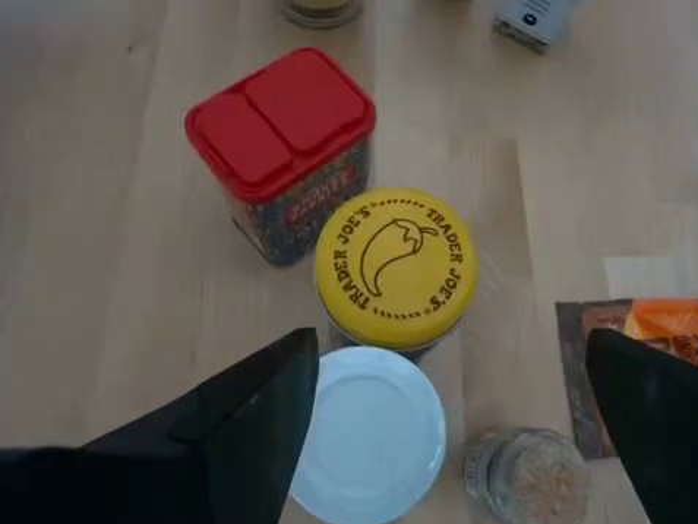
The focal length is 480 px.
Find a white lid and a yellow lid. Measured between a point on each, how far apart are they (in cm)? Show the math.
White lid: at (372, 436), depth ≈ 12.2 cm
Yellow lid: at (395, 270), depth ≈ 13.7 cm
Gap in the image plane ≈ 4.3 cm
Depth gap = 13.7 - 12.2 = 1.5 cm
Distance = sqrt(gap in the image plane^2 + depth gap^2) = sqrt(4.3^2 + 1.5^2) = 4.6 cm
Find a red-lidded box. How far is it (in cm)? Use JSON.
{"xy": [281, 147], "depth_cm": 17.5}
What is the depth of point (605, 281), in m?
0.264
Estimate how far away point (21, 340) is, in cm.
21.9
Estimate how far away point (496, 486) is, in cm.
17.5
